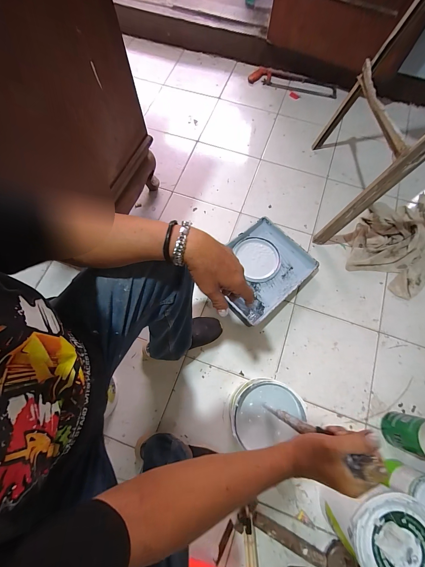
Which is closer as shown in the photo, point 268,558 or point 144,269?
point 144,269

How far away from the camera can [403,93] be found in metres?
1.33

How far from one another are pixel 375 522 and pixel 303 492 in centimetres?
21.3

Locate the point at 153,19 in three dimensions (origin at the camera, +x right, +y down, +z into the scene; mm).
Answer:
(-318, -1403, 1334)

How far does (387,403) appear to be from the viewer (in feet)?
2.39

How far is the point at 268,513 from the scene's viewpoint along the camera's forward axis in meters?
0.62

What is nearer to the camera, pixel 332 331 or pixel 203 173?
pixel 332 331

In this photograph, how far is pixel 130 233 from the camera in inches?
12.39

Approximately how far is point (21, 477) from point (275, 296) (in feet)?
2.50

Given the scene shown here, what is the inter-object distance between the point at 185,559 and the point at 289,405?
36.0 centimetres

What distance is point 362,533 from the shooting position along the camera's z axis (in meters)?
0.46

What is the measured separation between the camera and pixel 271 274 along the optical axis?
867 mm

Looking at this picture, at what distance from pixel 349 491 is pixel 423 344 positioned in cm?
76.7

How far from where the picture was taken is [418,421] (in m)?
0.61

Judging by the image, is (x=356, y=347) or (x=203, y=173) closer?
(x=356, y=347)

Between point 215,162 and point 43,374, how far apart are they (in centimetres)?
111.3

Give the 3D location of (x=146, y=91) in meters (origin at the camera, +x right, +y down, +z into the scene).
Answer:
(-0.350, -1.014, 1.307)

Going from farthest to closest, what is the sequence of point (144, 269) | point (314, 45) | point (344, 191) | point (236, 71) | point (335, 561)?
point (236, 71), point (314, 45), point (344, 191), point (335, 561), point (144, 269)

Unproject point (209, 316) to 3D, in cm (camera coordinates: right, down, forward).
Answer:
(-1.1, 12.1, 80.8)

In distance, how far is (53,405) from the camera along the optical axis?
260 mm

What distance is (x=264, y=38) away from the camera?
1.40m

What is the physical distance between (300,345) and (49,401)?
2.411 feet

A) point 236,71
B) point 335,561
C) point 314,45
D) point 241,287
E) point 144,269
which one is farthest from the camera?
point 236,71
